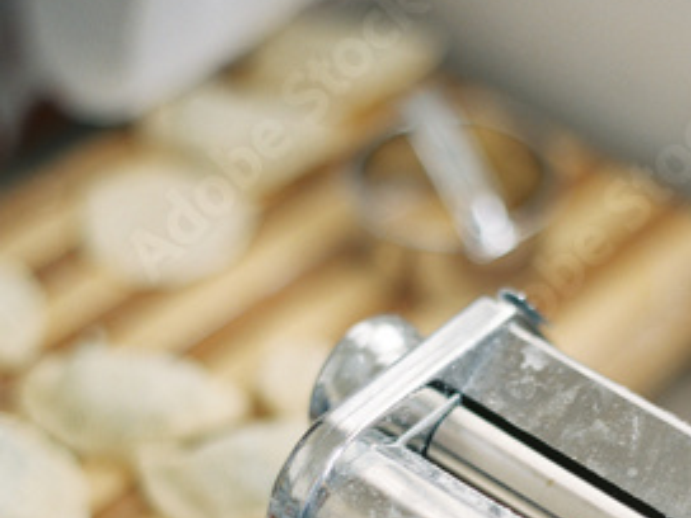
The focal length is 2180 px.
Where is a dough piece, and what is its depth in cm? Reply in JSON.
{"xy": [125, 399], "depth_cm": 80.0}
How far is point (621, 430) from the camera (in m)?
0.631
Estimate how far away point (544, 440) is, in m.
0.634
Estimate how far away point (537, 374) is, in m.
0.646
